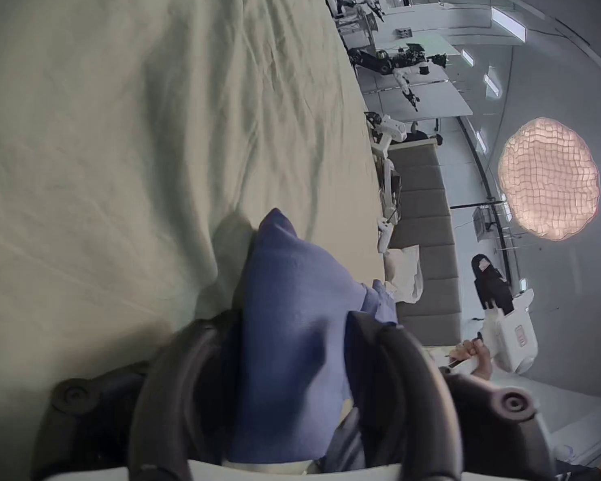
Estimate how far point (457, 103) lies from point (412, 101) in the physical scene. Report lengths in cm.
Approximately 76.4 cm.
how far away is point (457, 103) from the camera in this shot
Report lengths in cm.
It's 221.3 cm away.
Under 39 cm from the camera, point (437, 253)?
No
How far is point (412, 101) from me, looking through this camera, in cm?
I'd say 219.6 cm.
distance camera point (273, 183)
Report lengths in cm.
Maybe 13.8 cm.
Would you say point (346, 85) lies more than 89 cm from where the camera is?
No
